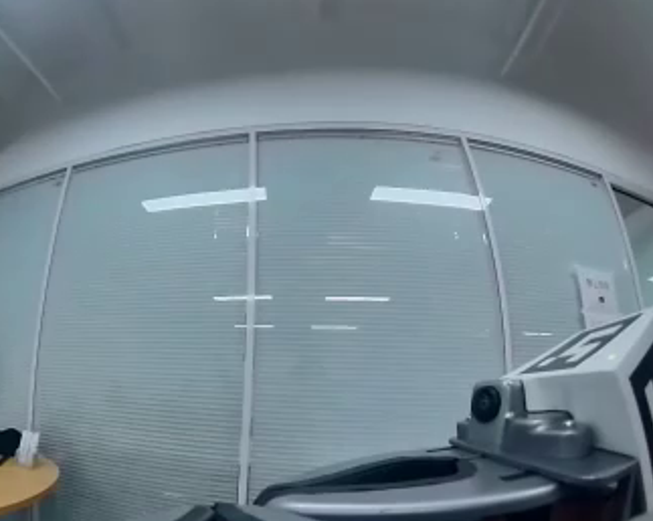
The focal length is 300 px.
Q1. Give me the difference in range between the spot at (453, 318) and the spot at (249, 433), the first being farther.
A1. about 0.31 m

Q2. I want to know how far the spot at (320, 79) is from the camera.
A2. about 1.80 m

Q3. Which of the spot at (451, 425) and the spot at (399, 106) is at the greater distance from the camera?
A3. the spot at (399, 106)

